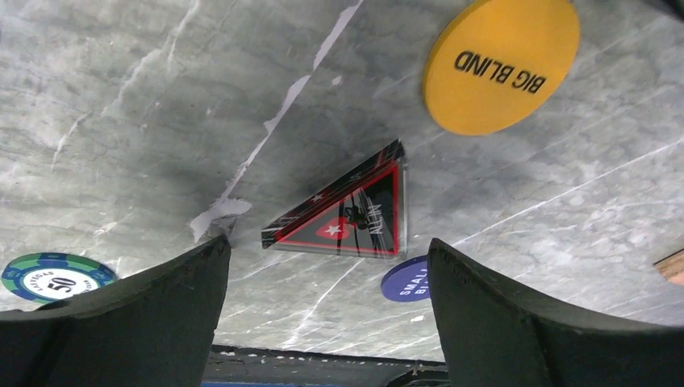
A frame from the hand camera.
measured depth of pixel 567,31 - 10 cm
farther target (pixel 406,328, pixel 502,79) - pixel 406,328
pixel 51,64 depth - 9 cm
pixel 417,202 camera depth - 15 cm
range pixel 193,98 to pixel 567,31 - 11 cm
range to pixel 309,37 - 9 cm
